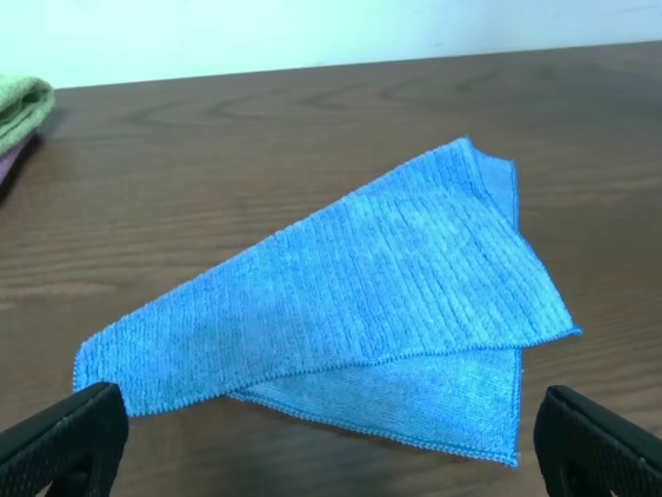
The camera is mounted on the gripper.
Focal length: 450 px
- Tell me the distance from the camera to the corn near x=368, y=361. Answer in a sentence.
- The camera can't see the corn from here.
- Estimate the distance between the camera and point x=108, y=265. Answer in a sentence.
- The estimated depth of point x=108, y=265 from the camera is 32.0cm.
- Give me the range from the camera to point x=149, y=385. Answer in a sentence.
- The camera sees point x=149, y=385 at a depth of 24.9cm.
